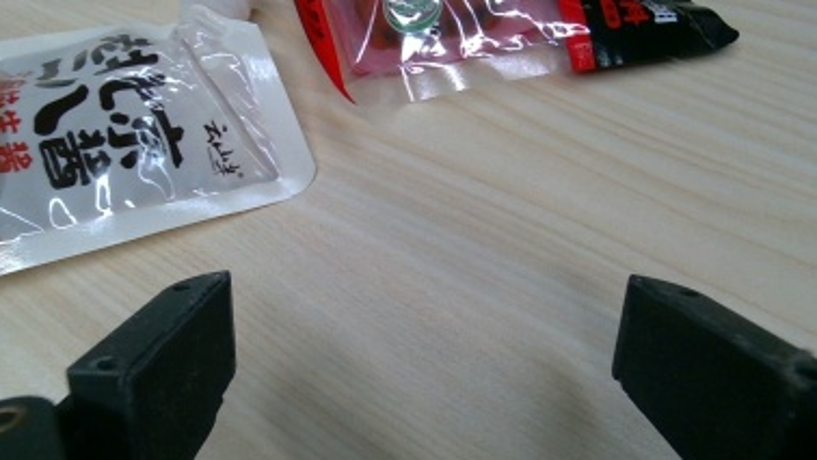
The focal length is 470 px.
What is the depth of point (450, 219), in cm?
13.2
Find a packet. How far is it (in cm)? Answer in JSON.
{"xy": [411, 48], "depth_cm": 15.8}
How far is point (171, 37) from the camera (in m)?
0.148
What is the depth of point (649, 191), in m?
0.136
